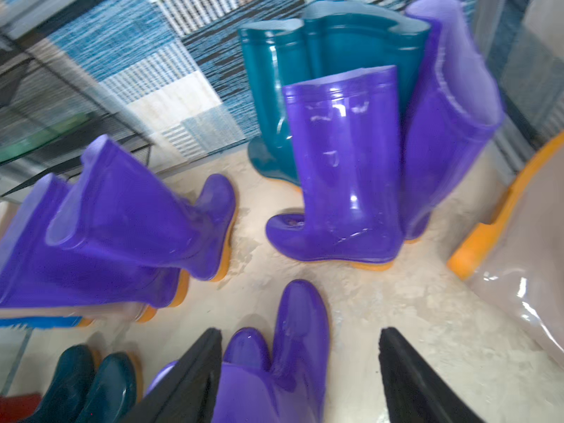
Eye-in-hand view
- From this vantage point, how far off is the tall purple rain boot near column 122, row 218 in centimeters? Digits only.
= 31.5
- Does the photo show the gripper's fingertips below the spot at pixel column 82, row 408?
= no
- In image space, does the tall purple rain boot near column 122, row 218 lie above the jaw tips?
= yes
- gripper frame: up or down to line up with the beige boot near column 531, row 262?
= down
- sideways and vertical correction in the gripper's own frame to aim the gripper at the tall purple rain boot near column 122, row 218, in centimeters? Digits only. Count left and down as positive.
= +23.9, +6.2
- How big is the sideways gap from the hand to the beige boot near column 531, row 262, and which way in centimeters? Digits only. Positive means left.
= -29.6
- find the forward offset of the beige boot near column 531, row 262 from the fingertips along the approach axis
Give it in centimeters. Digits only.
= 18.6
